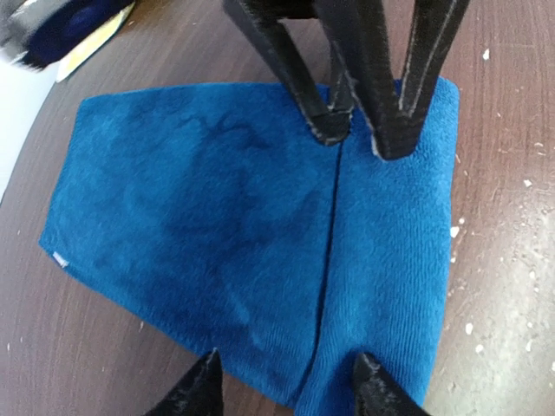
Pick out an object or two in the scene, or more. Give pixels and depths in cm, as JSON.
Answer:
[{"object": "blue towel", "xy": [199, 199], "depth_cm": 14.0}]

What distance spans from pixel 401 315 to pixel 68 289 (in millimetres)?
228

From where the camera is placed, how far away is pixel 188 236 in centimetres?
13.7

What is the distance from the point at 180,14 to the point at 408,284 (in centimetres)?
29.1

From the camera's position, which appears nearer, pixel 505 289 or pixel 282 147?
pixel 505 289

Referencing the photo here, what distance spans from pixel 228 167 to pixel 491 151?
0.125 m

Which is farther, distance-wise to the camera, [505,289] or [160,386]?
[160,386]

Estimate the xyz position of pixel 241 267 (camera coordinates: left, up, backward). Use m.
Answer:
(0.019, -0.022, -0.122)

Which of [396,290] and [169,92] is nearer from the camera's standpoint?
[396,290]

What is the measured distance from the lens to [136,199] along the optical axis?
15.7cm

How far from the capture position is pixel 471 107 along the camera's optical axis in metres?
0.114

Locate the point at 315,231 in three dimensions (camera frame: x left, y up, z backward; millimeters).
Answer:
(-12, -6, -115)

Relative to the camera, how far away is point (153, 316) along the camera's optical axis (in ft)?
0.441

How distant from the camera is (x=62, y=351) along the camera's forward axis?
17.0 cm

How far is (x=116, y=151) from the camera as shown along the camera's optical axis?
178mm

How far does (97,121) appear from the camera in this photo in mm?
201

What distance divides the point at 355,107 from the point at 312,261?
71 mm

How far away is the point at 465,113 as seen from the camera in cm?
11.5
